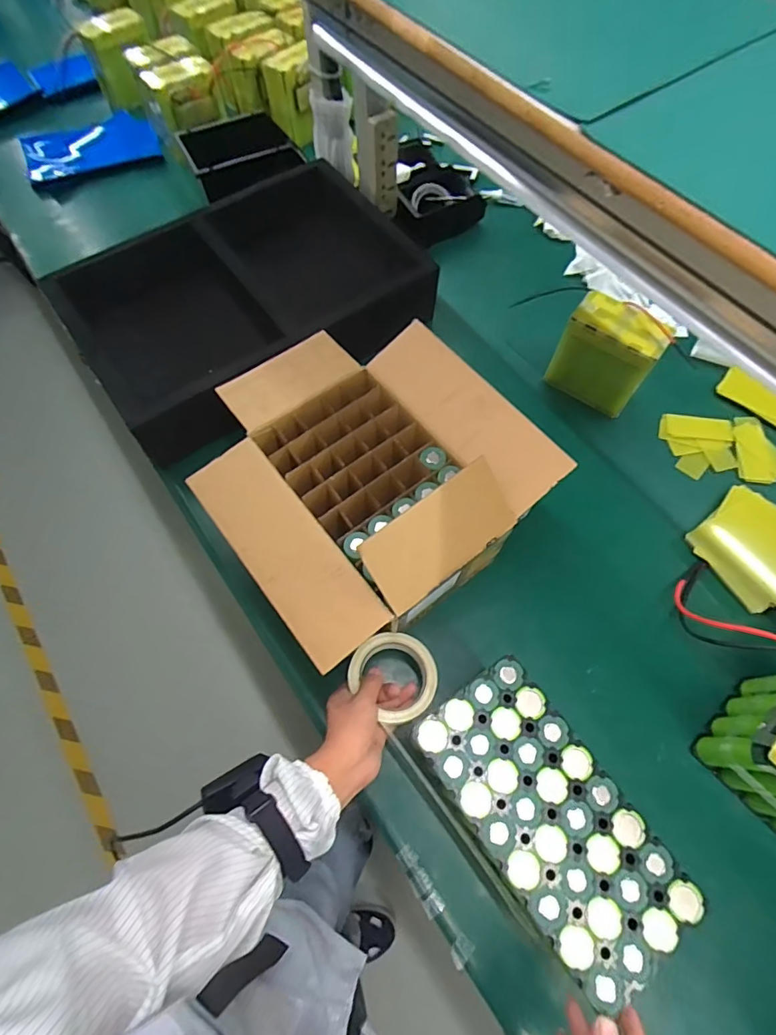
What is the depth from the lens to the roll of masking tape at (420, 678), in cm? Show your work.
Edge pixels: (392, 632), (392, 728)
Actual size across the view ≈ 11.4 cm
Apparent size = 728 - 632 = 96 px
Focal length ≈ 480 px
Depth = focal length × actual size / apparent size = 480 × 11.4 / 96 = 57.0 cm
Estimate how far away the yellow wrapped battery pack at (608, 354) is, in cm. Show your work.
Edge pixels: (635, 306), (582, 404)
Actual size across the view ≈ 18.2 cm
Apparent size = √((635 - 582)² + (404 - 306)²) = 111 px
Depth = focal length × actual size / apparent size = 480 × 18.2 / 111 = 78.7 cm
